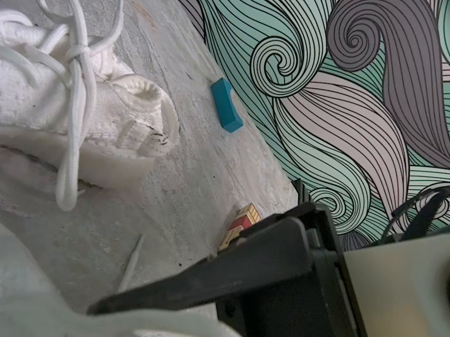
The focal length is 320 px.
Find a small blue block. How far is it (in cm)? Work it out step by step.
Location: (231, 122)
Opposite edges: (218, 80), (234, 130)
Size in pixels = sqrt((234 - 218)**2 + (130 - 80)**2) = 52 px
Actual size ~ 8.0 cm
Distance from the camera = focal length * actual size / size in pixels = 320 * 8.0 / 52 = 49.2 cm
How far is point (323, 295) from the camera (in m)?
0.132
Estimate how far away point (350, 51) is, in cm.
61.7
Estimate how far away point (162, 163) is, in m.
0.325
